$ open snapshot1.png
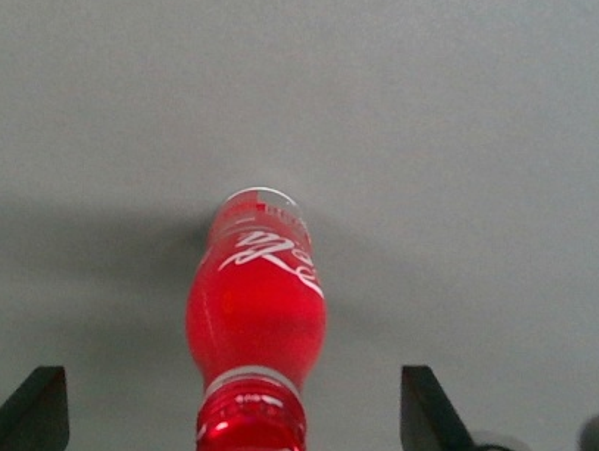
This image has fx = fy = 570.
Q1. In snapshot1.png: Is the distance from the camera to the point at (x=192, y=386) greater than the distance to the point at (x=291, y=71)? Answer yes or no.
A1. yes

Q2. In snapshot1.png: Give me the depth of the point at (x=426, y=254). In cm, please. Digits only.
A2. 32.5

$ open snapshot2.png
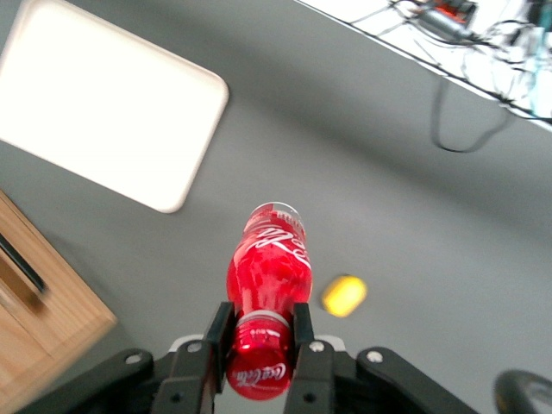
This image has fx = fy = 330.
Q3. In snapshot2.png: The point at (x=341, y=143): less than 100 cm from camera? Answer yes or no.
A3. yes

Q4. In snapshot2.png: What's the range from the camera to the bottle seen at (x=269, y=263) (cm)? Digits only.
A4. 15.5

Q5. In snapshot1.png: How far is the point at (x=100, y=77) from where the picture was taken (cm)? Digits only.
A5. 28.3

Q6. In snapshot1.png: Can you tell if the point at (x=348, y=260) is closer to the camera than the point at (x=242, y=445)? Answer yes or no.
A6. no

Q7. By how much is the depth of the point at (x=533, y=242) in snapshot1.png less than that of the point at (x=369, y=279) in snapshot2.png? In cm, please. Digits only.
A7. 31.2

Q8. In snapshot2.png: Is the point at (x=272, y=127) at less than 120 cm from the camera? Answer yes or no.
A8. yes

